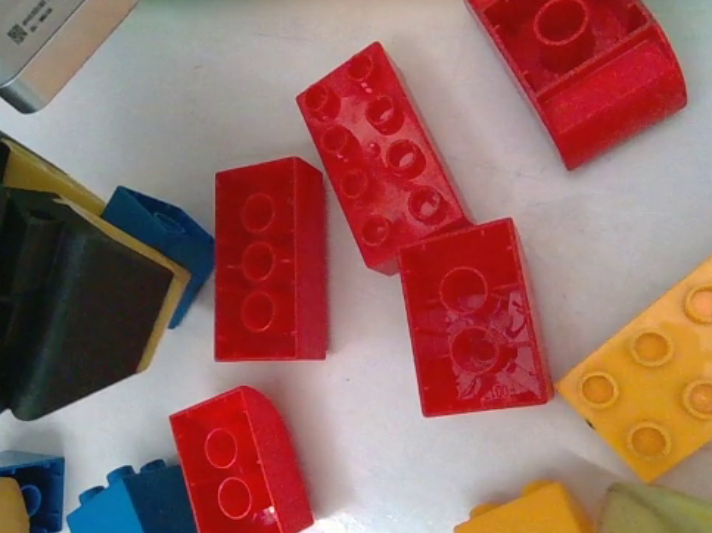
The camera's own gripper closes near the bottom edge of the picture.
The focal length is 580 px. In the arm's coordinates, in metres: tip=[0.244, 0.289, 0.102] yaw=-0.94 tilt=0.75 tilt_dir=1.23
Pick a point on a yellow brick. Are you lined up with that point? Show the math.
Yellow brick: pixel (692, 365)
Spot straight below the gripper: (450, 450)
Offset right in the picture ≈ 0.061 m
Offset up in the picture ≈ 0.025 m
Picture right, in the arm's axes = (cos(yaw), sin(yaw)) = (cos(-0.94), sin(-0.94)) = (0.590, -0.808)
Picture up, in the arm's axes = (-sin(yaw), cos(yaw)) = (0.808, 0.590)
Move = offset right × picture right + offset up × picture up = 0.061 × (0.590, -0.808) + 0.025 × (0.808, 0.590) = (0.056, -0.035) m
New position = tip + move = (0.244, 0.289) + (0.056, -0.035) = (0.300, 0.254) m
Distance to move = √(0.056² + (-0.035)²) = 0.066 m
Lined up (within 0.02 m)? 0.066 ≥ 0.02, so no
